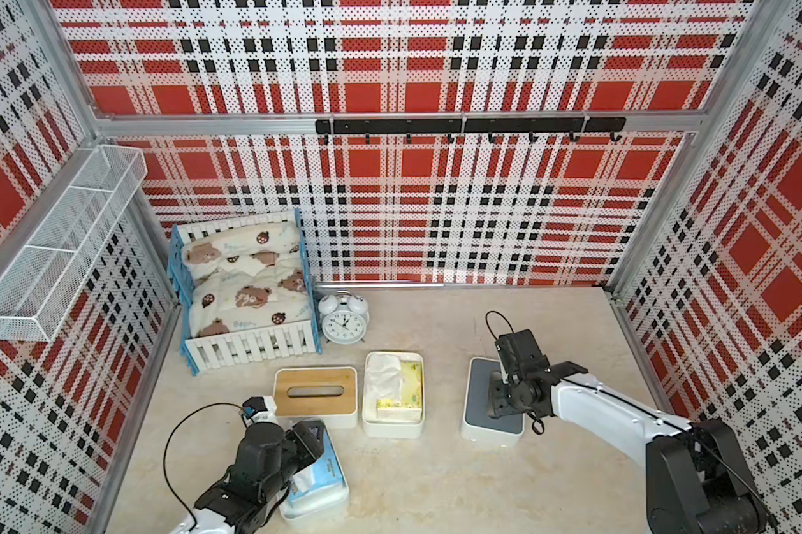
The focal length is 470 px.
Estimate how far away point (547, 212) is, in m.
1.118
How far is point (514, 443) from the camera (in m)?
0.932
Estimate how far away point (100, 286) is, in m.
0.960
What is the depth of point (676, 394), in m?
1.047
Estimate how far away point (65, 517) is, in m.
0.841
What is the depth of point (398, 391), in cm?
96.1
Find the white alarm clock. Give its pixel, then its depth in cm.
(345, 316), 106.1 cm
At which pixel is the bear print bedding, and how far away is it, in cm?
(242, 279), 113.3 cm
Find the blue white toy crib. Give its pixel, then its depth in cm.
(245, 292), 109.1 cm
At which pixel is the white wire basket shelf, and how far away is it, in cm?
(36, 292), 70.9 cm
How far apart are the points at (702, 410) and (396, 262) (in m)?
0.769
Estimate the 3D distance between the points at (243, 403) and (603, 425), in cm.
54.8
